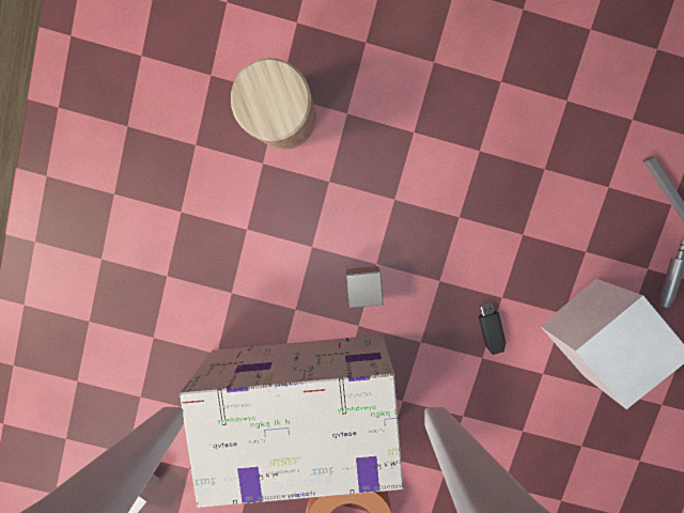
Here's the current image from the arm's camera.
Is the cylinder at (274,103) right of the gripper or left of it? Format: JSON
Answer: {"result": "left"}
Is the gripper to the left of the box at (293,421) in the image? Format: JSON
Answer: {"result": false}
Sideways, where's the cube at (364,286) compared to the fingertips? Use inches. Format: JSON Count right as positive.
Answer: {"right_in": 1.1}
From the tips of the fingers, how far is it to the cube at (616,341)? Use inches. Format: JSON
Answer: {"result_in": 7.8}
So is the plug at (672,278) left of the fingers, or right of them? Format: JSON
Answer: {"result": "right"}
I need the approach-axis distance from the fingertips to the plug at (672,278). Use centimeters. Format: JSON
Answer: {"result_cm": 14.2}
